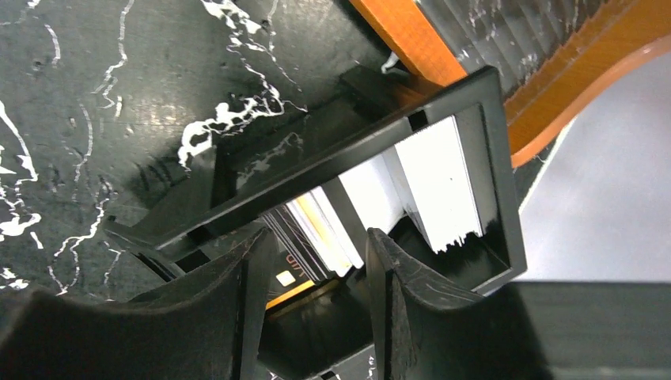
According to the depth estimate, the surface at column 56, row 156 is 16.9 centimeters from the camera.
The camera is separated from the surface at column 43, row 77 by 15.3 centimeters.
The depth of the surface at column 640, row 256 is 29.7 centimeters.
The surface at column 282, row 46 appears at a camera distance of 17.3 centimeters.
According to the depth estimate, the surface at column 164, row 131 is 17.7 centimeters from the camera.
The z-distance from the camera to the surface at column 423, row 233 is 19.5 centimeters.
